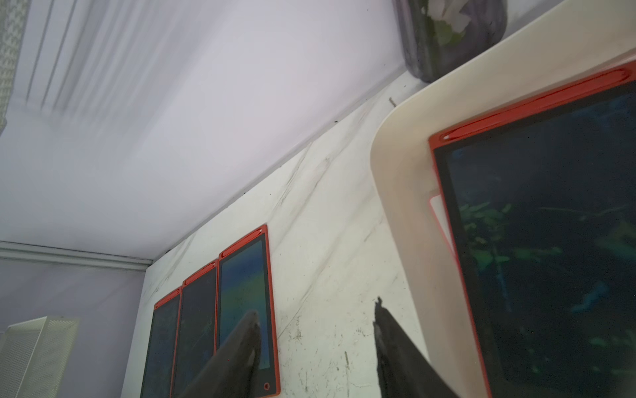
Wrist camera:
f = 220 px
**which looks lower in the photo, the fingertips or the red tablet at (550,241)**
the fingertips

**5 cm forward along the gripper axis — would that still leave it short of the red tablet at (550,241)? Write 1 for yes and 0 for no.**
1

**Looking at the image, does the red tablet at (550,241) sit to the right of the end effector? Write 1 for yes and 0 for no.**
1

